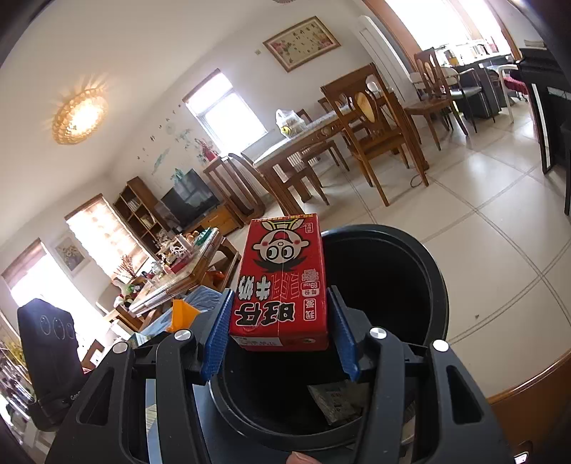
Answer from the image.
- Point to a grey packet.
= x=335, y=399
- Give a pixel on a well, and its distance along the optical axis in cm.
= Well not visible.
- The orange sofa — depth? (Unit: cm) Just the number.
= Not visible.
